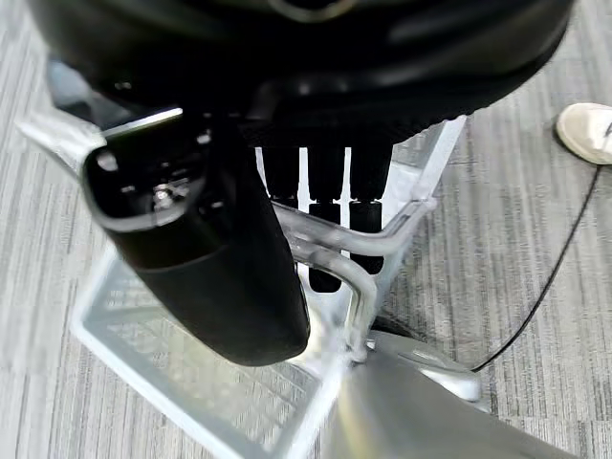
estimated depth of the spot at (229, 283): 6.5 cm
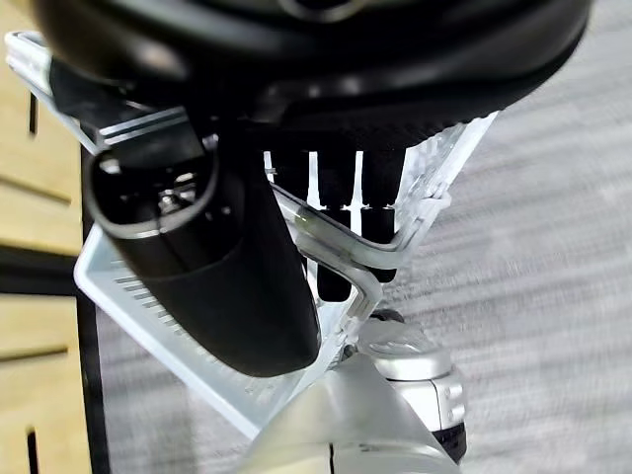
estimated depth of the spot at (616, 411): 49.6 cm
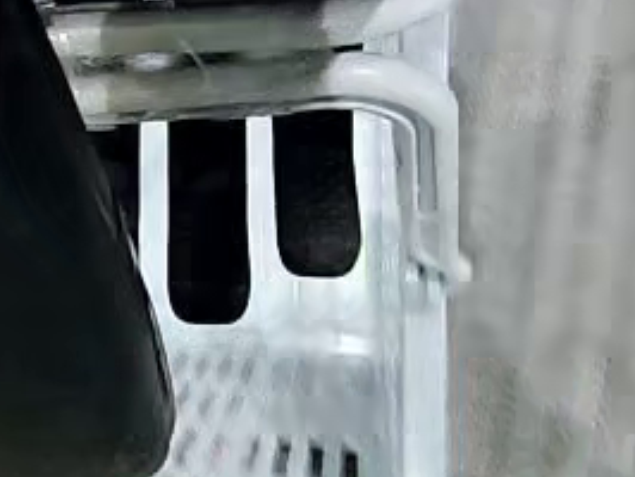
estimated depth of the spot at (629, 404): 61.3 cm
